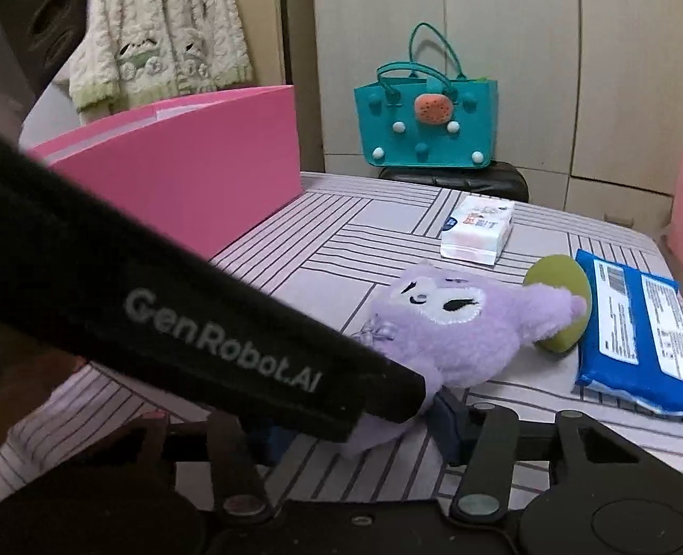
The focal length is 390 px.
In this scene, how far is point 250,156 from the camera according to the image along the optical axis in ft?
0.999

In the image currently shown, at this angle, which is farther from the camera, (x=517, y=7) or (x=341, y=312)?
(x=517, y=7)

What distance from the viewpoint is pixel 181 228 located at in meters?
0.251

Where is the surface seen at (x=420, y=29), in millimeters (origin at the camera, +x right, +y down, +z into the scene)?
(194, -640, 860)

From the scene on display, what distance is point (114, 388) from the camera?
17.5 cm

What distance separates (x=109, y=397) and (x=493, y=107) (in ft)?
2.999

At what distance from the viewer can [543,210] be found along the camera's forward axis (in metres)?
0.344

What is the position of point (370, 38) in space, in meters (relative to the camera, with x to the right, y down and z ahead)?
(0.070, -0.634, 0.914)

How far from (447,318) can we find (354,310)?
0.090m

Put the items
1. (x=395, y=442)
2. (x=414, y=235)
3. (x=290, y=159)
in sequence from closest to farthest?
(x=395, y=442) → (x=414, y=235) → (x=290, y=159)

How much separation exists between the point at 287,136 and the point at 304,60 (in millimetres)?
840

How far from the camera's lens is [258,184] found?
0.325 metres

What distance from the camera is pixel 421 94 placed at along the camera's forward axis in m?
0.777

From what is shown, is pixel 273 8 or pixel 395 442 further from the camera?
pixel 273 8

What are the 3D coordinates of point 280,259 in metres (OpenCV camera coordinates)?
(-0.043, -0.013, 0.281)

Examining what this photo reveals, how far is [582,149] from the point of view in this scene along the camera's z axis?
878 millimetres

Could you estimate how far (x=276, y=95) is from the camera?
1.035 feet

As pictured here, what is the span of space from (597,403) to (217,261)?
10.14 inches

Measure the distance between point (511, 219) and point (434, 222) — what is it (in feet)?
0.220

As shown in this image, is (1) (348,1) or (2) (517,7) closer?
(2) (517,7)

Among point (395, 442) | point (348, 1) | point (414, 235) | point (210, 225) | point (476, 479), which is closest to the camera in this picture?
point (476, 479)

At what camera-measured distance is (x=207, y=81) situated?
3.370 ft

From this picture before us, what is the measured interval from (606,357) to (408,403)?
0.111 m
